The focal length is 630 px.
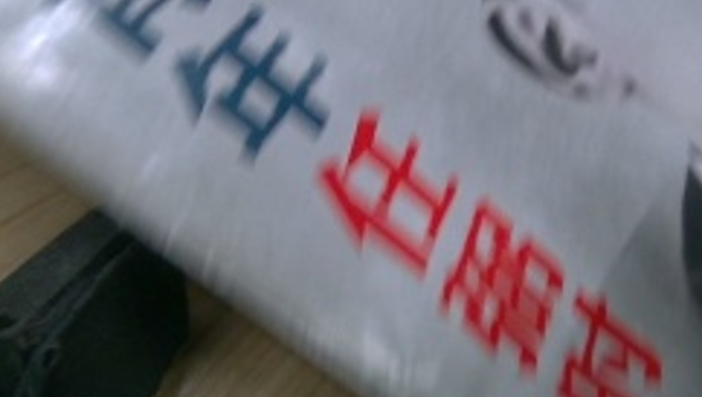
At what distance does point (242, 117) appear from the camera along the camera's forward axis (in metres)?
0.067

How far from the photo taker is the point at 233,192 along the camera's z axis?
2.53 inches

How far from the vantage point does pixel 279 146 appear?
0.222 feet

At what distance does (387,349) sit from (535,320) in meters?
0.020

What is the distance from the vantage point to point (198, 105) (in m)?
0.066

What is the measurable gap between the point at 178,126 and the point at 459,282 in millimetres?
35

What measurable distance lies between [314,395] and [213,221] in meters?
0.047

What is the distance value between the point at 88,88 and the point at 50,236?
0.049m

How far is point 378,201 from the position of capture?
0.229 feet

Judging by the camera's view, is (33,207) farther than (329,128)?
Yes

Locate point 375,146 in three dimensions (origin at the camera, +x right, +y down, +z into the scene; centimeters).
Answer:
(0.3, -0.6, 7.3)

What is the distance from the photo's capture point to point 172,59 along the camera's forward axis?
6.7 cm

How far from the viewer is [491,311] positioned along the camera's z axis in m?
0.071

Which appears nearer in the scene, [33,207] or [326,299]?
[326,299]

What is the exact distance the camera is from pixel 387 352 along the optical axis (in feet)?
0.212

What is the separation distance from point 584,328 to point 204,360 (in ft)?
0.185

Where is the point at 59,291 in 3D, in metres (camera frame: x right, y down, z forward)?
(-0.028, 0.009, 0.063)

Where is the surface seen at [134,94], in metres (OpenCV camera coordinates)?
(-0.022, -0.010, 0.064)

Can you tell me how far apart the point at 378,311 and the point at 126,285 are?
2.8 cm

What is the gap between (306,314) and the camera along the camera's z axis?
6.3 centimetres
